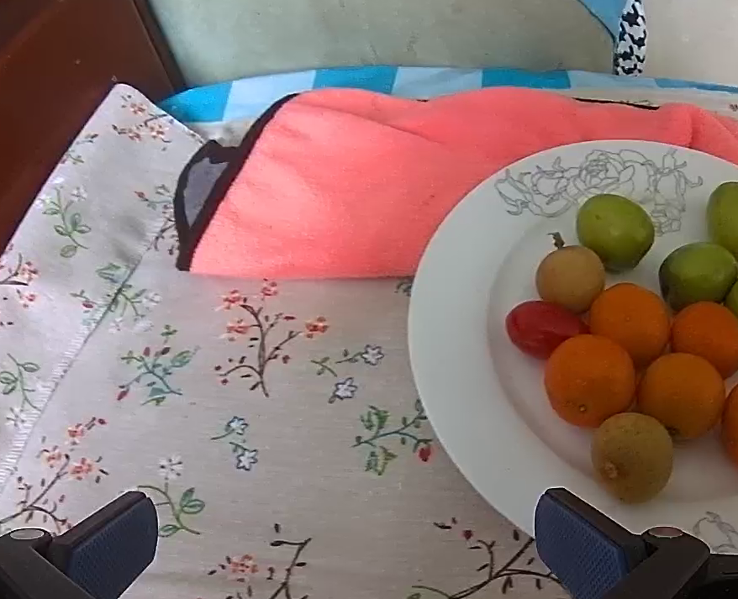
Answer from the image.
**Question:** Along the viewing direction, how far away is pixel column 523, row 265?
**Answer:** 25.8 cm

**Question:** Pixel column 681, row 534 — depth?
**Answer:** 9.1 cm

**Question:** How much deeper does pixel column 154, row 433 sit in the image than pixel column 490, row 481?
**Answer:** 5.4 cm

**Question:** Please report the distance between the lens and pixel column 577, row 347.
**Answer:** 20.1 cm

